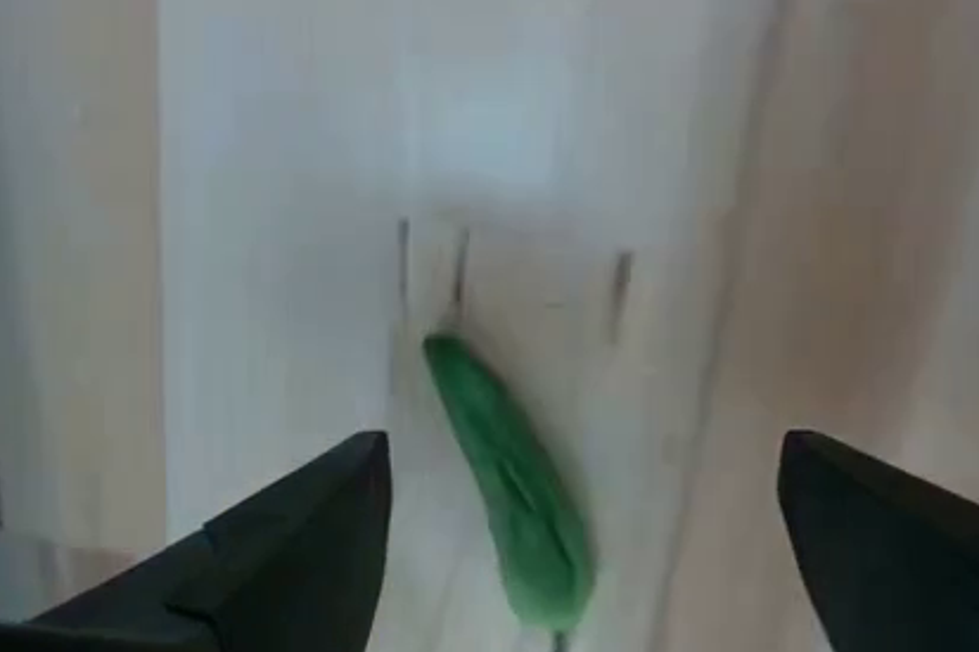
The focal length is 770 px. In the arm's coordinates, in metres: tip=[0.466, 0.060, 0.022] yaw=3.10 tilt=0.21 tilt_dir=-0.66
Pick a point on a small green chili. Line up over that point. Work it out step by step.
Small green chili: pixel (513, 484)
Going straight down, the gripper lands at: (597, 419)
Gap right in the picture ≈ -0.015 m
Gap up in the picture ≈ -0.012 m
Picture right, in the arm's axes = (cos(yaw), sin(yaw)) = (cos(3.10), sin(3.10)) = (-0.999, 0.042)
Picture up, in the arm's axes = (-sin(yaw), cos(yaw)) = (-0.042, -0.999)
Move = gap right · picture right + gap up · picture up = -0.015 · (-0.999, 0.042) + (-0.012) · (-0.042, -0.999) = (0.015, 0.011) m
Goal = tip + move = (0.466, 0.060) + (0.015, 0.011) = (0.481, 0.071) m
Distance to move = √(0.015² + 0.011²) = 0.019 m
Lined up before moving (within 0.02 m)? 0.019 < 0.02, so yes
